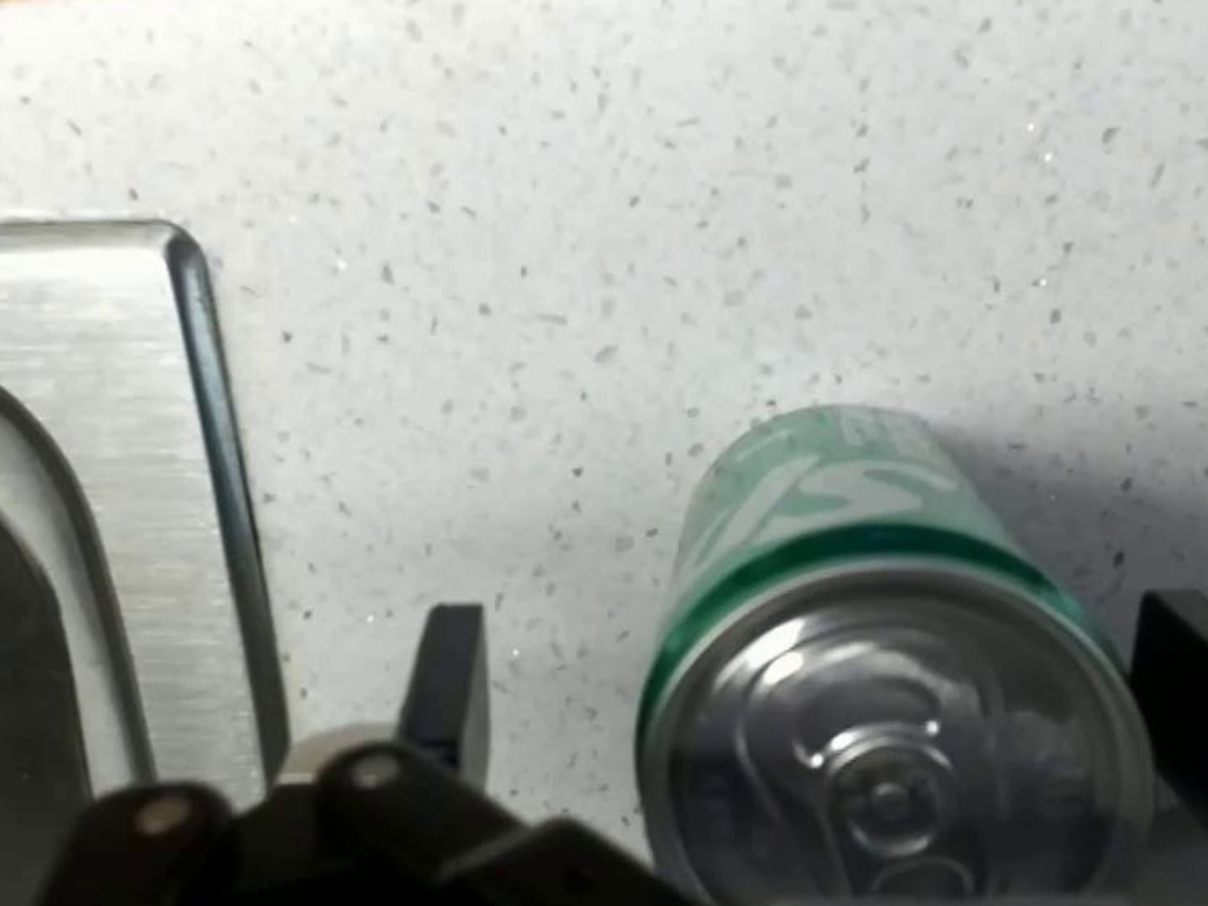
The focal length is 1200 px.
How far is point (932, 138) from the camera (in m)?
0.209
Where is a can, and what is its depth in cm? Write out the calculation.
Pixel: (891, 725)
Endpoints: (651, 667), (1102, 639)
Apparent size = √((1102 − 651)² + (667 − 639)²) = 452 px
Physical size ≈ 4.7 cm
Depth = focal length × physical size ÷ apparent size = 1200 × 4.7 ÷ 452 = 12.5 cm
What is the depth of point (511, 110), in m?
0.218
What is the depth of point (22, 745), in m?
0.414
